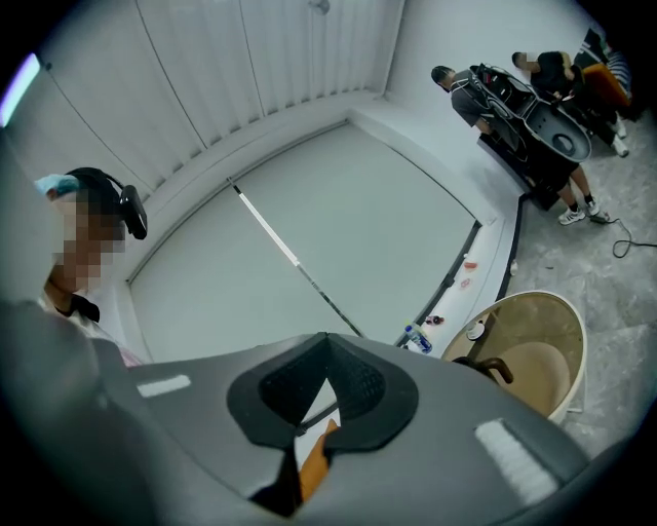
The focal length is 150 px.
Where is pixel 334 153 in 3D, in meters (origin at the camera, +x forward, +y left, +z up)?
(1.526, -0.057, 1.141)

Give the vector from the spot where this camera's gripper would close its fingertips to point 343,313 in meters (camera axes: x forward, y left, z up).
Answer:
(0.907, -0.105, -0.331)

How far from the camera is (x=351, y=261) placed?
3.714 ft

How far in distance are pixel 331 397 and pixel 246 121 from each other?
262.4 cm

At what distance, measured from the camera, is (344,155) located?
151.6cm

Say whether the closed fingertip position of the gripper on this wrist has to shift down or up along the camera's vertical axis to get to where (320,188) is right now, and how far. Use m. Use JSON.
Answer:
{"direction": "up", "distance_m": 0.682}

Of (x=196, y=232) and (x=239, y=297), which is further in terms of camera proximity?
(x=196, y=232)

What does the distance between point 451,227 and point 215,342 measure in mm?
2262

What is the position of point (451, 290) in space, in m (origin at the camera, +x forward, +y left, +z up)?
(1.062, -0.997, -0.270)

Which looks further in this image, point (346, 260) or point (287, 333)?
point (346, 260)

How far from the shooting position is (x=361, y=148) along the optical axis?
1575mm

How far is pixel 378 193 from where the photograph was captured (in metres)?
1.345

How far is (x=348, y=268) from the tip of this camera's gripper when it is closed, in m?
1.019

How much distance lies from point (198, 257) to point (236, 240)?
405 mm

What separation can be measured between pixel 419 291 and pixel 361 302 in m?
0.461

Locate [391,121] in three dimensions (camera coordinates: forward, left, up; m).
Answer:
(1.502, -0.786, 1.700)

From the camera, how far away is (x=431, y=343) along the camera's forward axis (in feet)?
2.557

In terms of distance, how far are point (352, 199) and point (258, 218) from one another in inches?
32.94

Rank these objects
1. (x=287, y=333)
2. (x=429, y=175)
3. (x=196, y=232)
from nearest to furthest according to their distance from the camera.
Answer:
(x=287, y=333) → (x=196, y=232) → (x=429, y=175)

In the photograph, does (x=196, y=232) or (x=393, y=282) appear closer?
(x=393, y=282)

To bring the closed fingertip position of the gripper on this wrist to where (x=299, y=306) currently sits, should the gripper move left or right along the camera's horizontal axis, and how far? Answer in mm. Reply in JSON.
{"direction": "left", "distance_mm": 197}

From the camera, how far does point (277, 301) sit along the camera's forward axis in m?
1.034

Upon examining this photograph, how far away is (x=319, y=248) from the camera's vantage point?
116.2cm

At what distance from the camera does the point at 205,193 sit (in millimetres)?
1312

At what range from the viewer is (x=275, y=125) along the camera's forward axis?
1355 millimetres

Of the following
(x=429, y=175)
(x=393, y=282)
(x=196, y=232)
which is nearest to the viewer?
(x=393, y=282)

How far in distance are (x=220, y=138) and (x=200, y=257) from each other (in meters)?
1.263
